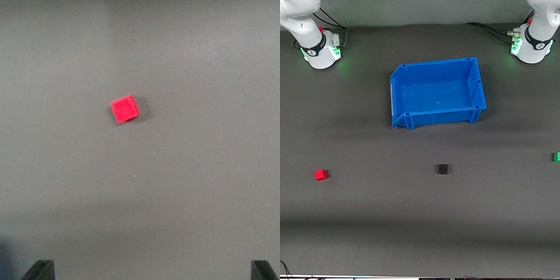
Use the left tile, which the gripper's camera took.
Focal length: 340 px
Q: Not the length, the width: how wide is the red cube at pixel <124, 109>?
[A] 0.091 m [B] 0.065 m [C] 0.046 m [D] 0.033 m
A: C
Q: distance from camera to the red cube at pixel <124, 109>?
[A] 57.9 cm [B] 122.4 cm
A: A
